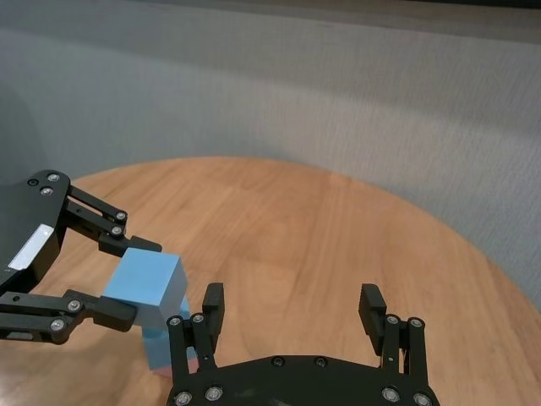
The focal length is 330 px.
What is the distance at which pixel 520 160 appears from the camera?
1.278 feet

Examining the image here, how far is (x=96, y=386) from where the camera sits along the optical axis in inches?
8.96

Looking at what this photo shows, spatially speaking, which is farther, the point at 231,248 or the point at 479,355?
the point at 231,248

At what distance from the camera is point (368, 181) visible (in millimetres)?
505

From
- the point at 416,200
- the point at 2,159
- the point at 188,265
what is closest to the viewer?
the point at 188,265

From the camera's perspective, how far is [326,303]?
0.302 metres

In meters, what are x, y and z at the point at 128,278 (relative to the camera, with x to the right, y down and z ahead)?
(-0.072, 0.037, 0.167)

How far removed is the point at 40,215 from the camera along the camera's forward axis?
16.8 centimetres

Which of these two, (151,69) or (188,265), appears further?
(151,69)

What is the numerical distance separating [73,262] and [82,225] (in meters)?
0.175

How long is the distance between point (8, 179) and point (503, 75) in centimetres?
159.1

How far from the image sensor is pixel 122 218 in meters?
0.188

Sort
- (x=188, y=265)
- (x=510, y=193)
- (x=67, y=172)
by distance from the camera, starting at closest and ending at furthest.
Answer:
1. (x=188, y=265)
2. (x=510, y=193)
3. (x=67, y=172)

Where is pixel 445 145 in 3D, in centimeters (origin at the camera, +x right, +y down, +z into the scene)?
(22.5, -7.7, 42.6)

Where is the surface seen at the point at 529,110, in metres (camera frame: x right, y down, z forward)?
(0.287, -0.105, 0.365)

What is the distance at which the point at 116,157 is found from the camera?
827mm

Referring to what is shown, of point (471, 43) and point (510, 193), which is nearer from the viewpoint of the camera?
point (471, 43)

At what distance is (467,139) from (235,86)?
355mm

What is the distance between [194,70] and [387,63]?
1.078 ft

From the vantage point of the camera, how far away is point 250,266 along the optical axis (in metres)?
0.337

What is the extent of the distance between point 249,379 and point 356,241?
295mm

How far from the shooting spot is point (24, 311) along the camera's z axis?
0.145m

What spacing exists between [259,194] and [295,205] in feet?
0.178
